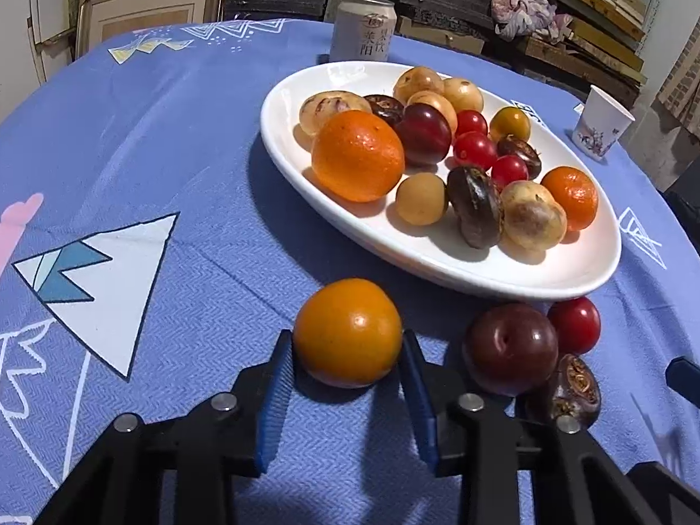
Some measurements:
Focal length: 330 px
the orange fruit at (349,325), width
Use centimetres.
That'd be about 3.6 cm.
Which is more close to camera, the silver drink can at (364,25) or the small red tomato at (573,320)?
the small red tomato
